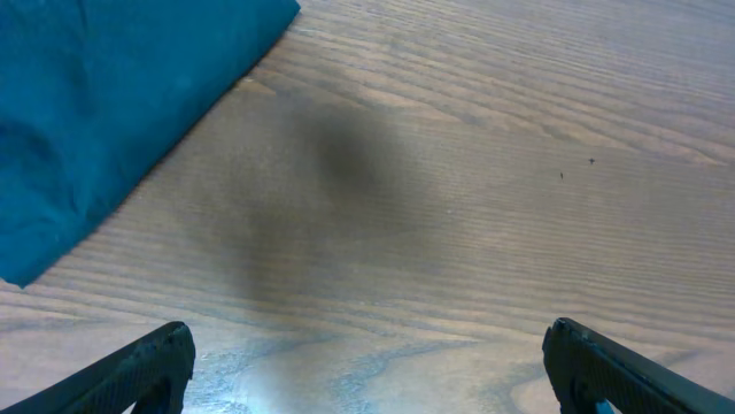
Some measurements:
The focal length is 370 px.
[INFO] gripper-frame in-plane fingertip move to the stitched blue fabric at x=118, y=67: 16.6 cm left and 4.8 cm up
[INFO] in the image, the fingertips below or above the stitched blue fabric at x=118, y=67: below
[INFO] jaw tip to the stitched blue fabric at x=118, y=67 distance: 25.7 cm
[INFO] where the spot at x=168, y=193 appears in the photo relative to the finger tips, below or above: above
